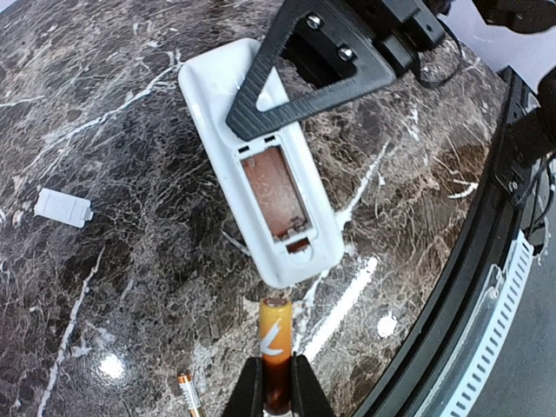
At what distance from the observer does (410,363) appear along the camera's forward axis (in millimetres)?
219

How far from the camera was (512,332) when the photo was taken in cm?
23.9

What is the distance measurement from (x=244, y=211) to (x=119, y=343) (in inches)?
5.93

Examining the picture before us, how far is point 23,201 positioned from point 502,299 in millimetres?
491

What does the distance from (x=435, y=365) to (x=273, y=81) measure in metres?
0.271

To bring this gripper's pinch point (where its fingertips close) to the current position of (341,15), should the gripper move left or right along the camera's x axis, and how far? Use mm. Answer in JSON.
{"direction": "right", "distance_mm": 30}

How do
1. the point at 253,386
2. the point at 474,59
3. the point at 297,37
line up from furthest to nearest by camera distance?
the point at 474,59
the point at 297,37
the point at 253,386

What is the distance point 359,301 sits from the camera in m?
0.229

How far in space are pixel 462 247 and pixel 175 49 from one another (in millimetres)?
363

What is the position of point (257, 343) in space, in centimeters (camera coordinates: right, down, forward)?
(-1.0, 10.0, 20.8)

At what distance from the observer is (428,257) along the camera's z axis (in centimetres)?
25.0

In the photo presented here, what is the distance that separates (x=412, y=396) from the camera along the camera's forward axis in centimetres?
21.0

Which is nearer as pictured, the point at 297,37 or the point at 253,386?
the point at 253,386

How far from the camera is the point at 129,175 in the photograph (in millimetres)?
229

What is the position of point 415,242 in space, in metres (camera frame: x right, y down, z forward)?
(0.133, 0.030, 0.252)

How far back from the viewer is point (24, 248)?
19.5 cm

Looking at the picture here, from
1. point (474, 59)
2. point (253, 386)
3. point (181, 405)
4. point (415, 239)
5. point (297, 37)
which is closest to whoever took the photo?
point (253, 386)

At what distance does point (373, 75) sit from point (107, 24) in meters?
0.330

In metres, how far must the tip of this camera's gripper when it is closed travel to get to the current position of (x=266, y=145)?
0.097

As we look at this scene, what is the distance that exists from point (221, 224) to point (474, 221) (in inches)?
10.34

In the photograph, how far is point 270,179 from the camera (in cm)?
14.5

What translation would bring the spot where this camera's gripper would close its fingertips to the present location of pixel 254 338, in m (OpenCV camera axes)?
(-0.015, 0.042, 0.117)

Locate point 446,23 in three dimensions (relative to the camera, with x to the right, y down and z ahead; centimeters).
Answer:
(33.9, -35.7, 42.7)

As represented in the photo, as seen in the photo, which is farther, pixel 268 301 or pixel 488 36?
pixel 488 36

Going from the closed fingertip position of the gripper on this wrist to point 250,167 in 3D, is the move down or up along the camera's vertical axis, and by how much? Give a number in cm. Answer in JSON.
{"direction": "up", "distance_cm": 7.5}

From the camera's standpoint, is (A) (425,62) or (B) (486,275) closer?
(B) (486,275)

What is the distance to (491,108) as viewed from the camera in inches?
13.18
